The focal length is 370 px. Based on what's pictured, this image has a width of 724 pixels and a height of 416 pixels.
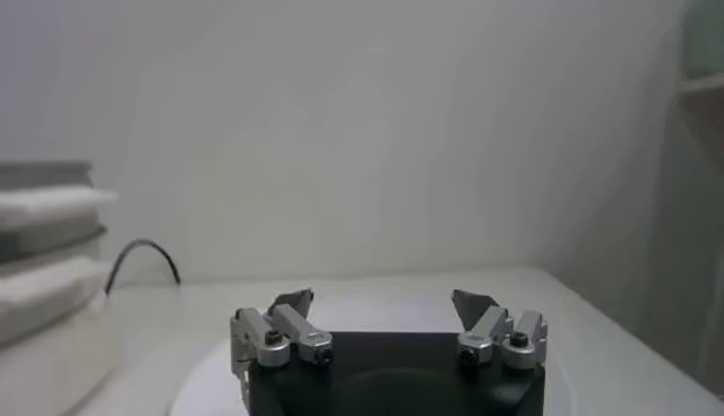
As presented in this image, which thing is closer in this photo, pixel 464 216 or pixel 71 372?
pixel 71 372

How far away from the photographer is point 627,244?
1.994 feet

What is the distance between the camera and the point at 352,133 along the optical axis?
59.5 cm

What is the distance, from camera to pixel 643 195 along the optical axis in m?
0.592

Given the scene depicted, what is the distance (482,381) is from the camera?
0.133 metres

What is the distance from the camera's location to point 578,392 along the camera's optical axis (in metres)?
0.309

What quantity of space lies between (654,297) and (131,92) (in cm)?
94.3

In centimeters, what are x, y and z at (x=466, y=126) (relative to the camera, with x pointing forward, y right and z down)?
(58.4, 15.8, -13.2)

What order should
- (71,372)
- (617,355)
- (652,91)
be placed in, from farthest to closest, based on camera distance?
1. (652,91)
2. (617,355)
3. (71,372)

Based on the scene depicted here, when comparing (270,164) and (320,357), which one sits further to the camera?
(270,164)

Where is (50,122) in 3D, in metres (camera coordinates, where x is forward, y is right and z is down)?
(0.636, -0.547, -0.151)

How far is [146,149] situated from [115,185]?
8.7 cm

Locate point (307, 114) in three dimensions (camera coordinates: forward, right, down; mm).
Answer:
(593, -95, -152)

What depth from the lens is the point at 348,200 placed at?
24.22 inches

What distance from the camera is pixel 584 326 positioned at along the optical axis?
418mm

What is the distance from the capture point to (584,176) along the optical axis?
59.1cm

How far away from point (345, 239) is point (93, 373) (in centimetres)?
37.4

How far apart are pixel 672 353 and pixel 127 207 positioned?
98.6 cm

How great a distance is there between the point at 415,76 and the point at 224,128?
12.63 inches

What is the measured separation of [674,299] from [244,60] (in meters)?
0.812

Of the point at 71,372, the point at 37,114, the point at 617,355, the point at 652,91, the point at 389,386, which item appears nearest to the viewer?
the point at 389,386

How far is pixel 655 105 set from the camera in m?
0.568

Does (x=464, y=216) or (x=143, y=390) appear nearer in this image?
(x=143, y=390)
